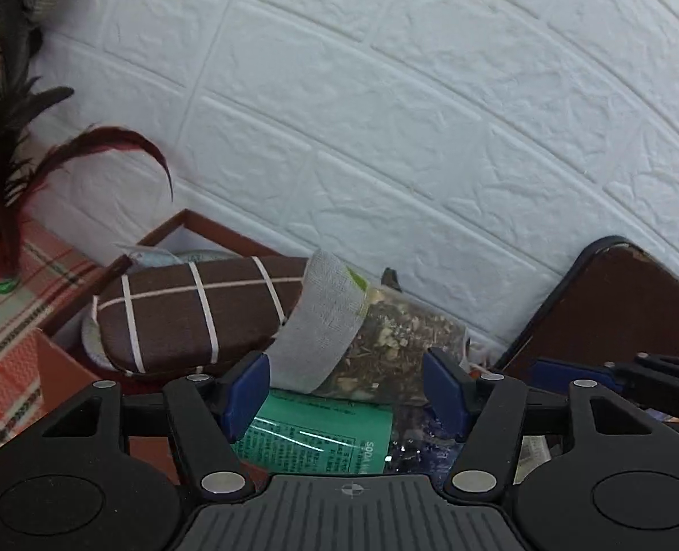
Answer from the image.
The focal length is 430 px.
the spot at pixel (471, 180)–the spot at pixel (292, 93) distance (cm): 14.0
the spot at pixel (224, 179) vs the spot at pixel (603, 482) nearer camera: spot at pixel (603, 482)
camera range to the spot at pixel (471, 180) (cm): 28.7
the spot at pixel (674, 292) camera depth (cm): 27.6
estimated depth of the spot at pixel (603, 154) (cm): 25.7
